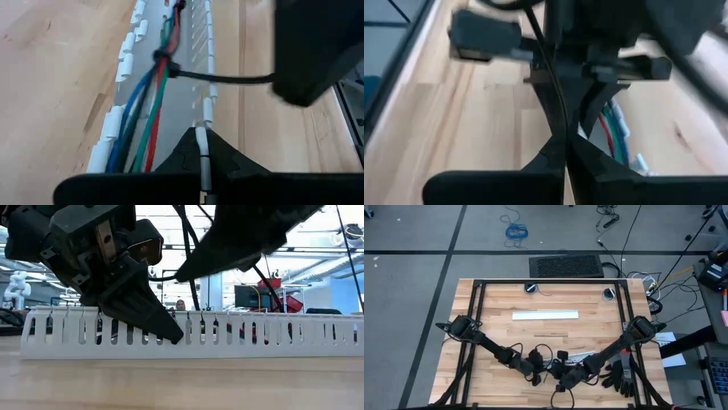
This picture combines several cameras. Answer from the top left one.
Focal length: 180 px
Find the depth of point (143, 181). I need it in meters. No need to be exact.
0.03 m from the camera.
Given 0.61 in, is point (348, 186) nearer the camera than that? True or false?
false
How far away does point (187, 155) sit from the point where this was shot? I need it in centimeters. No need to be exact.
Approximately 7 cm.
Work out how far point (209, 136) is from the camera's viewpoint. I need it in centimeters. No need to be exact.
Close to 9 cm.
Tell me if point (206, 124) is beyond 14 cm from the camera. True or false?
false
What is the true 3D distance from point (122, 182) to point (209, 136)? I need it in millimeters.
About 60 mm.
